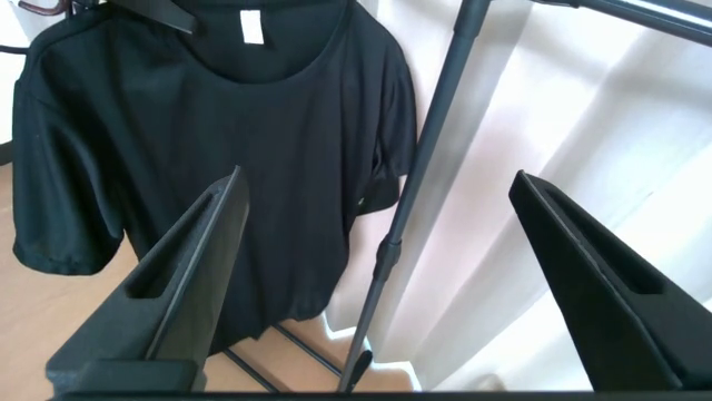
1. How far away from the viewer does the point at (x=408, y=269) sit? Answer in millimeters. No need to be exact.
857
2. How far away from the viewer does the point at (x=552, y=69) sit? Answer in millimeters. No need to be exact.
434
3. How far away from the viewer does the point at (x=602, y=49) sit? Answer in millimeters. No need to be exact.
393
4. How far away from the viewer does the point at (x=444, y=23) sit? Answer in millimeters. No need to be exact.
482
